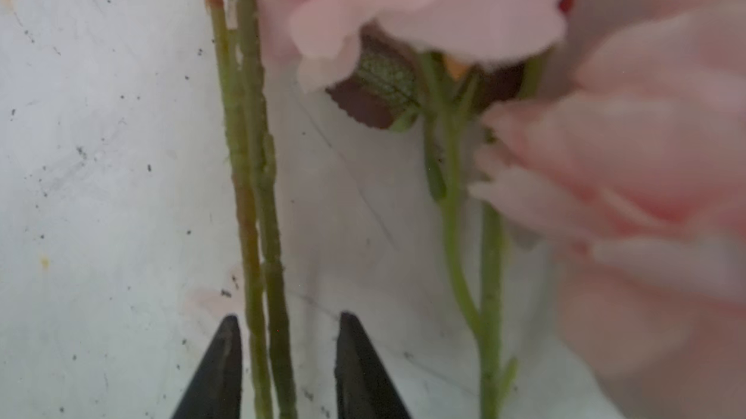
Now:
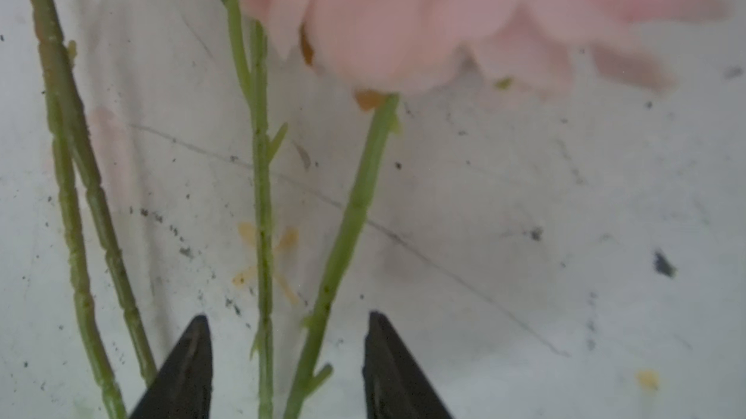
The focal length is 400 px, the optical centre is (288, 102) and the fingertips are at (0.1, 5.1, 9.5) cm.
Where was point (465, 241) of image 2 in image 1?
out of view
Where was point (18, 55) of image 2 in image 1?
[166, 189]
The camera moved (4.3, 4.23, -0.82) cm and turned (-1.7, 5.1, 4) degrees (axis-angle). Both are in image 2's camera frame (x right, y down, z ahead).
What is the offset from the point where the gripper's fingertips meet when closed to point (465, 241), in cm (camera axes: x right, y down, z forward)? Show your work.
In image 1: out of view, so can't triangulate
Depth by eye ~ 10.3 cm
Right of the camera ~ 4.6 cm
Down from the camera ~ 3.3 cm
Offset = (right, down, depth) - fingertips = (4.6, 3.3, 10.3) - (0.1, 5.1, 9.5) = (4.5, -1.8, 0.8) cm
Between the fingers? no
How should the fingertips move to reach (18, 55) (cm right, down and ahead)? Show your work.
In image 1: (166, 189)
Lens distortion: small
Without the rotation = (166, 189) rotated by (1.7, -5.1, -4) degrees = (133, 189)
Disparity in y = 189 - 55 = 134 px
Pixels from centre = 189 - 102 = 87 px
Depth = (focal length * move down - pixels from centre * move ahead) / disparity = (400 * 4.23 - 87 * (-0.82)) / 134 = (1692 - (-71.34)) / 134 = 1763.34 / 134 = 13.2 cm
Right of the camera = (x - centre x) * depth / focal length = (18 - 288) * 13.2 / 400 = -8.9 cm
Down from the camera = (y - centre y) * depth / focal length = (55 - 102) * 13.2 / 400 = -1.6 cm
Offset = (right, down, depth) - fingertips = (-8.9, -1.6, 13.2) - (0.1, 5.1, 9.5) = (-9.0, -6.7, 3.7) cm
Between the fingers? no
